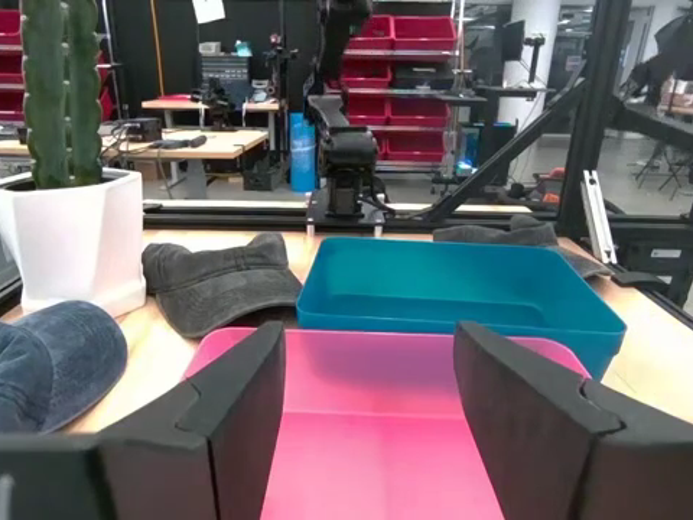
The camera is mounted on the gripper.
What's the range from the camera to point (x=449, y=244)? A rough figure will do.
It's roughly 0.51 metres from the lens.
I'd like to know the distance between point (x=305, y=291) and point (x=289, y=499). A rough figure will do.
0.17 metres
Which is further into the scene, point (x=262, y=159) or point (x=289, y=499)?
Point (x=262, y=159), I'd say.
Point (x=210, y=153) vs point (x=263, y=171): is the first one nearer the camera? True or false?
True
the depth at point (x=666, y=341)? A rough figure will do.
The depth is 0.48 metres.
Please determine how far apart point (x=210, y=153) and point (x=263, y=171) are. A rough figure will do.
About 0.48 metres.
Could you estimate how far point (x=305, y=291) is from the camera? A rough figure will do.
I'd say 0.40 metres.
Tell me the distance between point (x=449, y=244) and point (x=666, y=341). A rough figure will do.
About 0.23 metres, straight-line.
